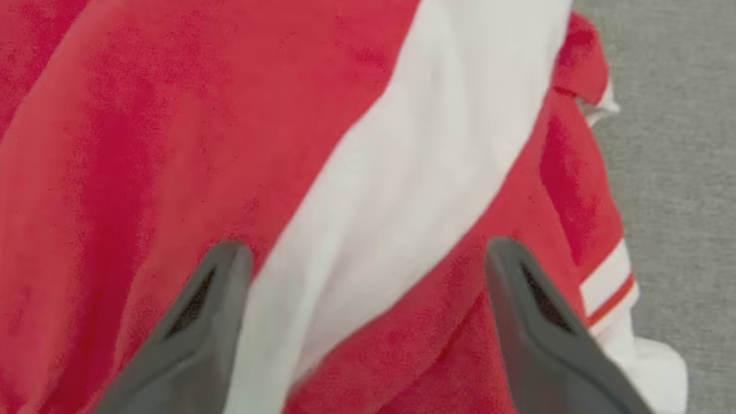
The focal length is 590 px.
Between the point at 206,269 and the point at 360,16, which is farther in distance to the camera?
the point at 360,16

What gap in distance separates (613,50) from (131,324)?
18.6cm

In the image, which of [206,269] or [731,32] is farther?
[731,32]

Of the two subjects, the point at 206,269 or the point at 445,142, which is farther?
the point at 445,142

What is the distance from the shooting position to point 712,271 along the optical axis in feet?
0.600

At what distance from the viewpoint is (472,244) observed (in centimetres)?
11.0

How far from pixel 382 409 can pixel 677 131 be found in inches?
5.89

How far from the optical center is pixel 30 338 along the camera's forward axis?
98 mm

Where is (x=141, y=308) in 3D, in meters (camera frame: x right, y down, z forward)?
(-0.039, 0.017, 0.102)

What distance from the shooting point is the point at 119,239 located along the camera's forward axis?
0.104 m

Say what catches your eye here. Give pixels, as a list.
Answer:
- white band (449,114)

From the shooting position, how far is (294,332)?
0.310 ft

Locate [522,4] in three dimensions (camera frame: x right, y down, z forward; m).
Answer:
(0.036, -0.048, 0.137)

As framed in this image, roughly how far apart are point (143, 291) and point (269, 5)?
0.201ft

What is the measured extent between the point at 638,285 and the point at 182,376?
0.148m

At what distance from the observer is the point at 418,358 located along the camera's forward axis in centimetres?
10.3

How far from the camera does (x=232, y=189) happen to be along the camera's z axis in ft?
0.340

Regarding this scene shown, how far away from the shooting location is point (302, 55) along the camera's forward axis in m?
0.115
